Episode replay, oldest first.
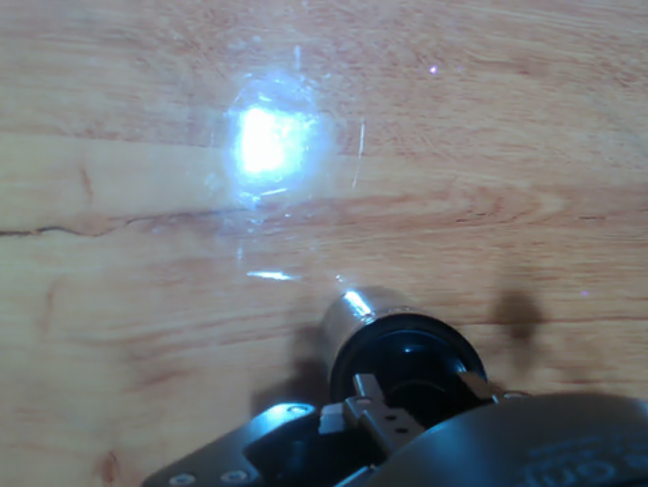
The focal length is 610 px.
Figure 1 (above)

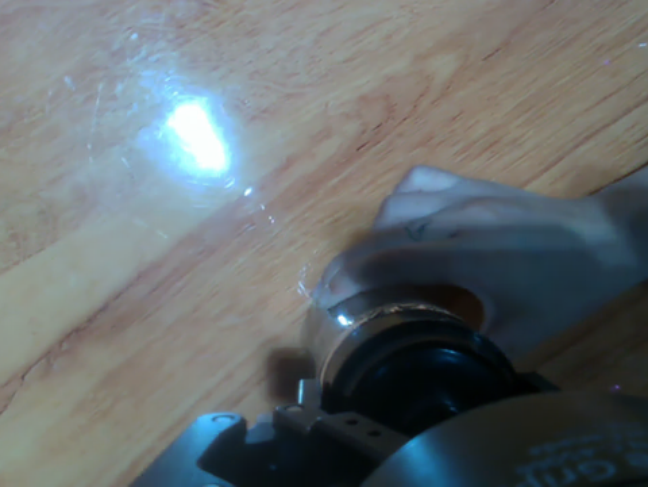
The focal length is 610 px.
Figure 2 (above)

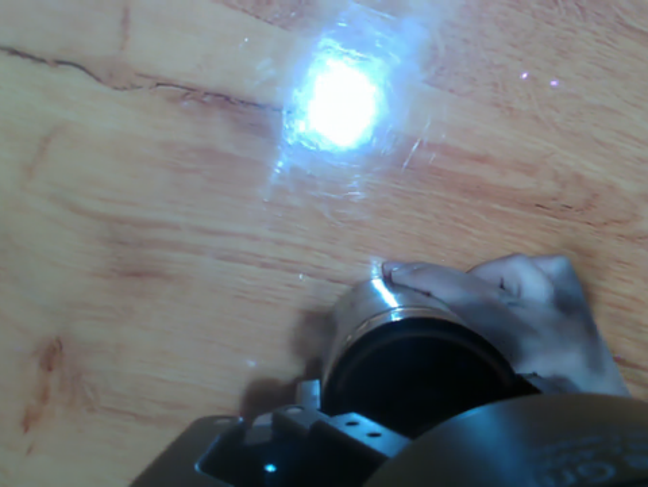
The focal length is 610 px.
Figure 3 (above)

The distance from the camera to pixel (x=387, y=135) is 29.7 centimetres.
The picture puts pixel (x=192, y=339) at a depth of 30.6 centimetres.
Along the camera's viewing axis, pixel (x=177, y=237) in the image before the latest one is 28.9 centimetres out.
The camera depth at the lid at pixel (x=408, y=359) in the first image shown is 24.6 centimetres.
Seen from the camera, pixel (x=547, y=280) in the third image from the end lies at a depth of 36.9 centimetres.
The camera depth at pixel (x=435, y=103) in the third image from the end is 36.1 centimetres.
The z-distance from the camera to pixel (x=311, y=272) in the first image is 35.9 centimetres.
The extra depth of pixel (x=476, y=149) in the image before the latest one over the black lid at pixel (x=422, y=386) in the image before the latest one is 12.2 centimetres.
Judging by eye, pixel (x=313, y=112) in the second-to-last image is 29.0 centimetres from the camera.
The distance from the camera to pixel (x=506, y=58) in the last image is 29.5 centimetres.
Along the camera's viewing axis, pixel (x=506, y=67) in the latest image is 29.5 centimetres out.
